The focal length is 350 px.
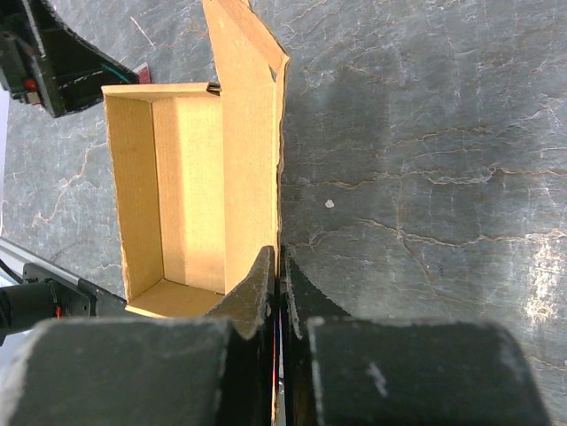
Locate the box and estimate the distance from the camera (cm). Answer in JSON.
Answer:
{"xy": [186, 195], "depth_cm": 29.6}

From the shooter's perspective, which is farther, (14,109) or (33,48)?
(14,109)

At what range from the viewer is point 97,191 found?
443 mm

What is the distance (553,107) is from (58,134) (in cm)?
57.2

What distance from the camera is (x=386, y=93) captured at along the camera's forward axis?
24.3 cm

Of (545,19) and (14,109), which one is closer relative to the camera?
(545,19)

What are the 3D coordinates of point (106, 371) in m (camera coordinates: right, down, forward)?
(-0.016, 0.014, 0.031)

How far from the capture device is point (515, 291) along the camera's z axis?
201 millimetres

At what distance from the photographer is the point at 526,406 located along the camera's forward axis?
29mm

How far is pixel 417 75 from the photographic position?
0.232 meters

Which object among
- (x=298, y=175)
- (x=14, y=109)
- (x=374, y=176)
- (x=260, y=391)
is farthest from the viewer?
(x=14, y=109)

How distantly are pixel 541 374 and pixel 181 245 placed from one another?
0.896ft

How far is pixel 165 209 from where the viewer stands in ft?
1.011

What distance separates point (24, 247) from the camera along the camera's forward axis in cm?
56.4

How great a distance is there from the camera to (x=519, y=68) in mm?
201

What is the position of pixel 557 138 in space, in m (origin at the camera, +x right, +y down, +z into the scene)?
(0.154, -0.042, 0.191)

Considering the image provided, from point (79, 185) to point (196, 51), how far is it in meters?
0.258

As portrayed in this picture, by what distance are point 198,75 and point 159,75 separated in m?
0.060
